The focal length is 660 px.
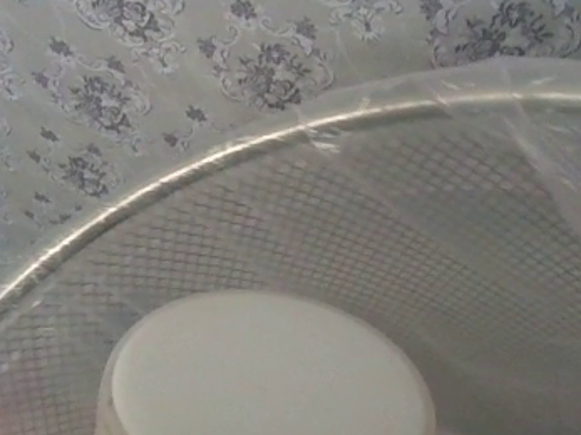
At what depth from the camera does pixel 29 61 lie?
0.384 meters

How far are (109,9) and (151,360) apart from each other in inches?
12.13

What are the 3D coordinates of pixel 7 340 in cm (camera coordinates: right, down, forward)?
(-7.7, 3.3, 17.0)

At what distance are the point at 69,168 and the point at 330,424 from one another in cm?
43.6

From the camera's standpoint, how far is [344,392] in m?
0.072

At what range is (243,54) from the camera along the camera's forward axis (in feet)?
1.155

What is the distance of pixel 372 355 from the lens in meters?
0.077

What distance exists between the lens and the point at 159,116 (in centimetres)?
40.4

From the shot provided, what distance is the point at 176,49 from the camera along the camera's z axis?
357 millimetres

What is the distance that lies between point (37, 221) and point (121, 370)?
511 mm

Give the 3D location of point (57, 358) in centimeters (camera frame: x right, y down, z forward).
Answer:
(-6.6, 4.0, 17.7)

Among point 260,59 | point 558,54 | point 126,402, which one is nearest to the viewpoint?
point 126,402

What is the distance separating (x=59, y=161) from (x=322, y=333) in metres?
0.424

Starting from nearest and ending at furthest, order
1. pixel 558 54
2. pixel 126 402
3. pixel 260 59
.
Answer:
pixel 126 402 < pixel 558 54 < pixel 260 59

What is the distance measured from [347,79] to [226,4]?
74 mm

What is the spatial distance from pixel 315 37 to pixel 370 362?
11.03 inches

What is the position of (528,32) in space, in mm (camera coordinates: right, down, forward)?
(107, -83, 312)

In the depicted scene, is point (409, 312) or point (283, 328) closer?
point (283, 328)

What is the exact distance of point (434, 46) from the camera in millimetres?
327

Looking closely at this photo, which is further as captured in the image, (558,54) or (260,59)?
(260,59)

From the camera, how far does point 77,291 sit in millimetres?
176

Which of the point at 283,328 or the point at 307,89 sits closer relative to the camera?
the point at 283,328

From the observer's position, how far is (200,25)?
1.119ft
